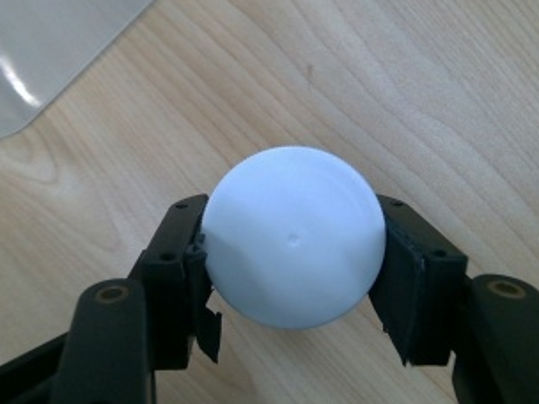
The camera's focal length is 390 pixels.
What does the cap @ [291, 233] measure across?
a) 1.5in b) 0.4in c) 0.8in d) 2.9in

a

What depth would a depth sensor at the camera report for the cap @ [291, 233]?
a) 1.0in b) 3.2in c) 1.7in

b

